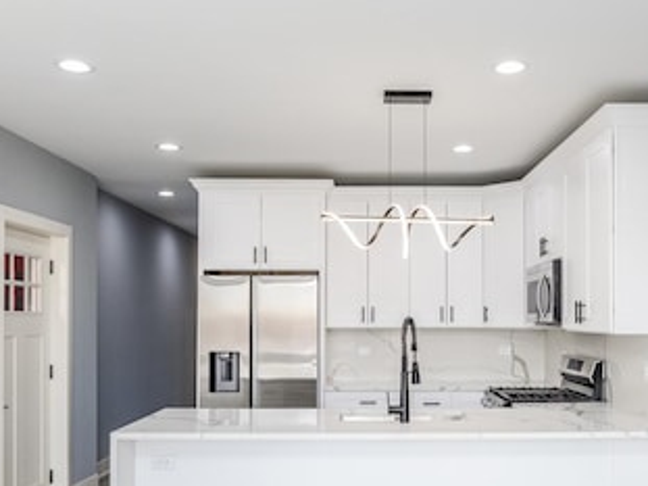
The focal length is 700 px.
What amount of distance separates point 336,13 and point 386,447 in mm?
1929

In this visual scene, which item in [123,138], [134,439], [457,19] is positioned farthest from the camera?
[123,138]

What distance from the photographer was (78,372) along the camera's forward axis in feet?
18.0

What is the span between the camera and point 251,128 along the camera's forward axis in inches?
168

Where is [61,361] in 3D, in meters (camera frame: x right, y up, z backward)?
(-1.88, -0.88, -5.25)

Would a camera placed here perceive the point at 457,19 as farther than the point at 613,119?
No

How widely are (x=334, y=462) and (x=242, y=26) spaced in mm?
1968

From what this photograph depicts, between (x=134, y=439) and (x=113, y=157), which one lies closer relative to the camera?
(x=134, y=439)

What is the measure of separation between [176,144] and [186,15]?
1975 mm

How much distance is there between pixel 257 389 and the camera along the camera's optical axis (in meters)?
5.06

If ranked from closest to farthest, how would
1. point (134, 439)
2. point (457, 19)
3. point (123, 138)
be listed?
point (457, 19) < point (134, 439) < point (123, 138)

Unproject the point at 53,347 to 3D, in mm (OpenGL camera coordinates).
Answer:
(-1932, -773, -5252)

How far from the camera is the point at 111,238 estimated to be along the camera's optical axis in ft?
21.6

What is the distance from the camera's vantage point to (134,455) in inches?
133

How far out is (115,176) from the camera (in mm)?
5755

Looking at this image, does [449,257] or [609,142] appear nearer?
[609,142]

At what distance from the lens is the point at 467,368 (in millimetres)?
5693

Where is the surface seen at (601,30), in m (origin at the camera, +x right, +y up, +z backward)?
(1.10, 0.84, -2.75)

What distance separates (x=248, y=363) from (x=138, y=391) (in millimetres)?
2573

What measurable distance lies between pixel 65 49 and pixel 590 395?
11.5 ft

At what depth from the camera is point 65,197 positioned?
530 cm

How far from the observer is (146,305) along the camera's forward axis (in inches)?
296

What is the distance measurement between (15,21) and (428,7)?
1.57 m
